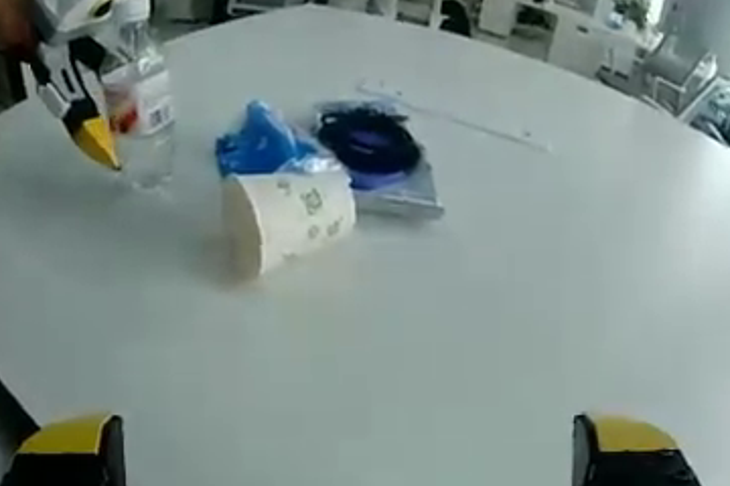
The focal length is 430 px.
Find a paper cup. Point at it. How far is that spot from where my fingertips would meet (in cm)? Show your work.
Where the fingertips would meet: at (380, 413), depth ~ 12.8 cm
Paper cup: at (282, 215), depth ~ 28.5 cm
Ahead = object depth - fingertip depth = 28.5 - 12.8 = 15.7 cm
Right of the fingertips ~ -5.3 cm
Down from the fingertips ~ -7.1 cm
Distance = sqrt(ahead**2 + right**2 + down**2) = sqrt(15.7**2 + (-5.3)**2 + (-7.1)**2) = 18.0 cm
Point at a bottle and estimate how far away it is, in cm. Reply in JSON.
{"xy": [138, 88], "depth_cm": 30.2}
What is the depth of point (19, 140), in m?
0.429
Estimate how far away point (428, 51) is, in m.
0.850
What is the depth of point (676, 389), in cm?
24.6
